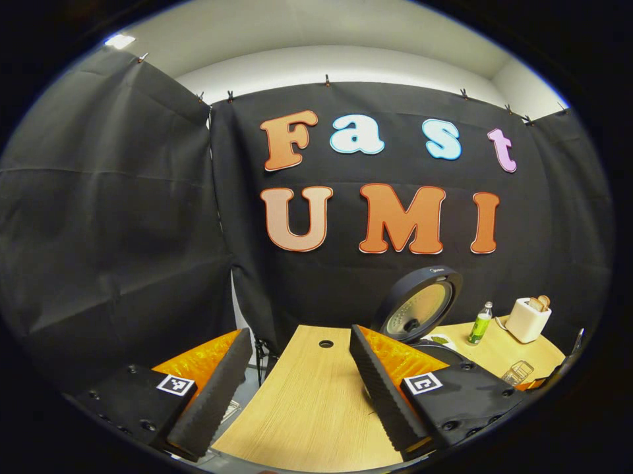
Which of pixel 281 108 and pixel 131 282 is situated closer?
pixel 131 282

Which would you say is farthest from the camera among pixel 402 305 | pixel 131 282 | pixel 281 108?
pixel 281 108

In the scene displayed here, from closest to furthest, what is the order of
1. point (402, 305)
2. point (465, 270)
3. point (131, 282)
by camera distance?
point (402, 305), point (131, 282), point (465, 270)

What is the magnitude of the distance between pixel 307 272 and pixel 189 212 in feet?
2.031

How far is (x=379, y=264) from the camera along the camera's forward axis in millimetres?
889

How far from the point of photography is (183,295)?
66.4cm

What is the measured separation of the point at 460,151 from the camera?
746 millimetres

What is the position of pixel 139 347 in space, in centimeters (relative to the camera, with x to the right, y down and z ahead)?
(-53.7, 39.5, 38.6)

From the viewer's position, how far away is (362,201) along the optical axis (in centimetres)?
86.9

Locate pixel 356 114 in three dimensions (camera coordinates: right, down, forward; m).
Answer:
(0.203, -0.657, 0.828)

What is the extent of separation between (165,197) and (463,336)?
1.391 meters

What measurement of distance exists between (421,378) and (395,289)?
342mm

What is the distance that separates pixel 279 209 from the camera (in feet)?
3.128

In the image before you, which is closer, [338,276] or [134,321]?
[134,321]

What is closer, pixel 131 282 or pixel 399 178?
pixel 131 282

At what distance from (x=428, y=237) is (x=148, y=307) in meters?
1.103

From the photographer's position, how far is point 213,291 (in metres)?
0.887

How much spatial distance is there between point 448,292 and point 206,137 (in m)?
1.290

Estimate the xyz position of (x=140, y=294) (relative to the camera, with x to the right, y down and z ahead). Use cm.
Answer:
(-53.6, 20.3, 45.9)

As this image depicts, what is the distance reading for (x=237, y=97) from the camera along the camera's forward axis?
35.61 inches

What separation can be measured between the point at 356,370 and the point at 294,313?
56.9 cm

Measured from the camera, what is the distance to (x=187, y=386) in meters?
0.054

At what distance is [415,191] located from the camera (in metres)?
0.814
